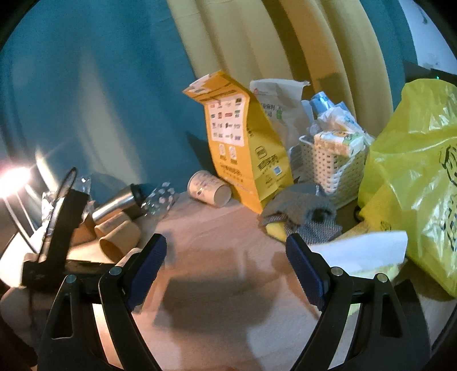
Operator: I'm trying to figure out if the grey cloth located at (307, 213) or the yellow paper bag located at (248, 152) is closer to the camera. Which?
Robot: grey cloth
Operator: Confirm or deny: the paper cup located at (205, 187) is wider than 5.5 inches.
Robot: nope
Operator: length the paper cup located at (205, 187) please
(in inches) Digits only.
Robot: 4.1
